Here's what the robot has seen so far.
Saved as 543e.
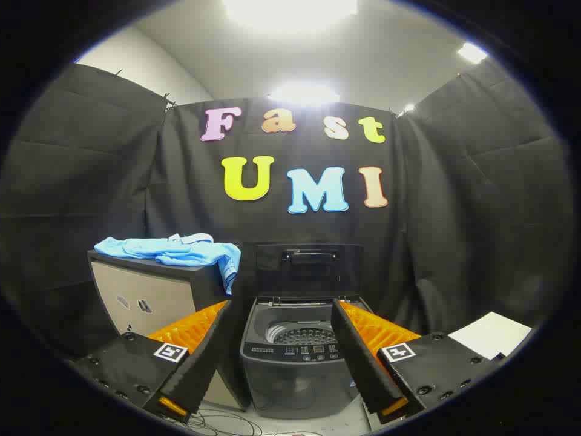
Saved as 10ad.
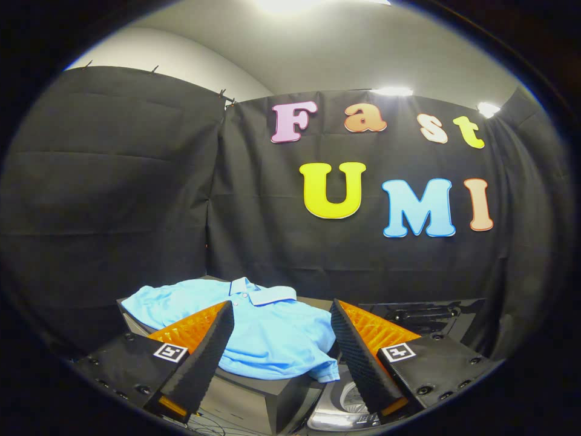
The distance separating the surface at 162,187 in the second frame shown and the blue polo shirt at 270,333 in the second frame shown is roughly 841 mm.
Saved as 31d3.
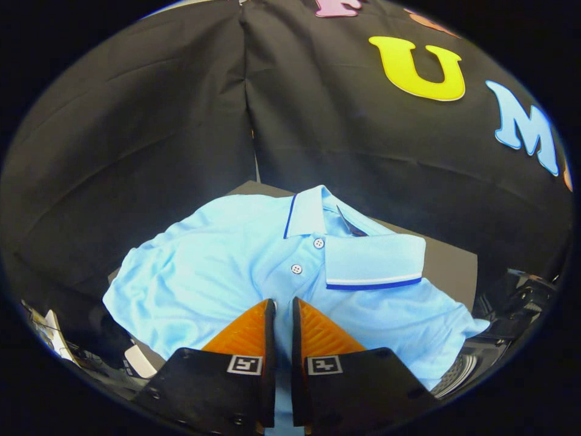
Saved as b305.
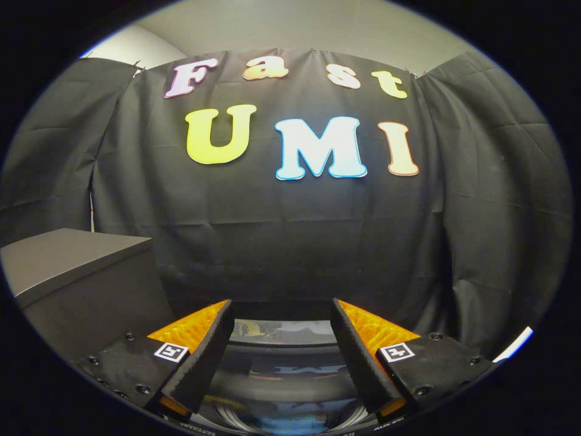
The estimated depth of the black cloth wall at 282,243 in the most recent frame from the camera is 759 mm.
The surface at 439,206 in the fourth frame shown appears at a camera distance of 701 mm.
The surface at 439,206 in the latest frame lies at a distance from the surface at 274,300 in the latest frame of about 876 mm.
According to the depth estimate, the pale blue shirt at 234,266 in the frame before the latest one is 179 mm from the camera.
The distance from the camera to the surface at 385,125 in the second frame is 861 mm.
